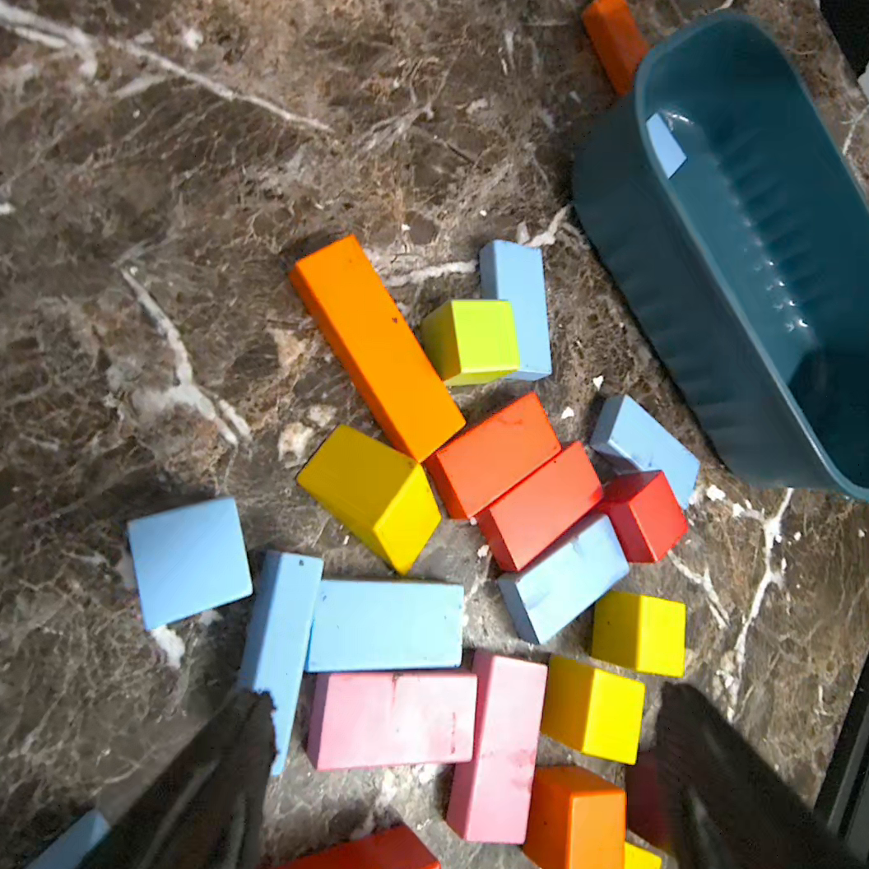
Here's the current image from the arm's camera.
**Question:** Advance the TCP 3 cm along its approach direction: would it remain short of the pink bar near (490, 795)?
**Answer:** yes

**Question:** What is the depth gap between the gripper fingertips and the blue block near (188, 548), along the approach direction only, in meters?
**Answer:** Around 0.066 m to go.

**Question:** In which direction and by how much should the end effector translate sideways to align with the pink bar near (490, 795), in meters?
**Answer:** 0.013 m right, approximately.

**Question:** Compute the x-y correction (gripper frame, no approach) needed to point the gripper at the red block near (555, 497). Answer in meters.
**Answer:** You'd move 0.045 m right and 0.063 m down.

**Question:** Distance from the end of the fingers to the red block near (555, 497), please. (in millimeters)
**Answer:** 160 mm away.

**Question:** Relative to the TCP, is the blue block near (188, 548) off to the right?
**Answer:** no

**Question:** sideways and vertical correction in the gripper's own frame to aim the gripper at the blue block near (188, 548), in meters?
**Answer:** It's 0.080 m left and 0.024 m down.

